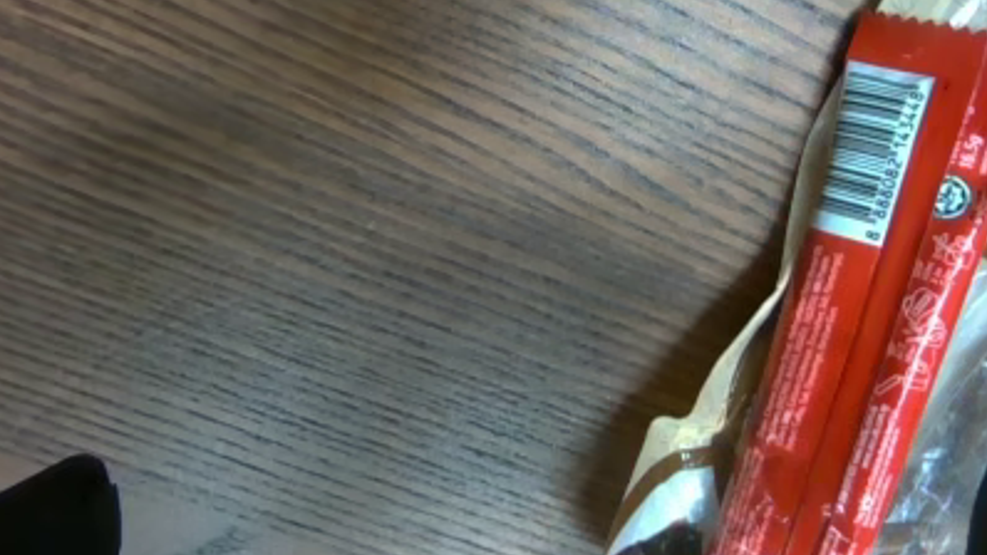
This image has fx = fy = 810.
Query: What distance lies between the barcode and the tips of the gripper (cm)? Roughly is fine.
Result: 10 cm.
